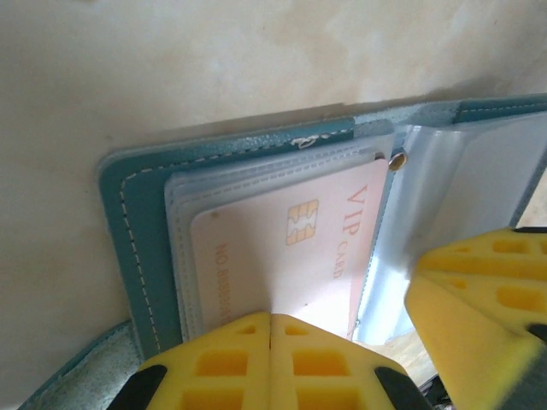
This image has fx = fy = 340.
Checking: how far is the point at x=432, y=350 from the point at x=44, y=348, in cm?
10.3

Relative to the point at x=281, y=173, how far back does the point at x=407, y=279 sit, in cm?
4.5

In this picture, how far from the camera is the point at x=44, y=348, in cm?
7.0

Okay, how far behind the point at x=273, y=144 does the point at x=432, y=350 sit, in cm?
2.9

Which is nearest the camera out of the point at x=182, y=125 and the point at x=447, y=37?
point at x=182, y=125

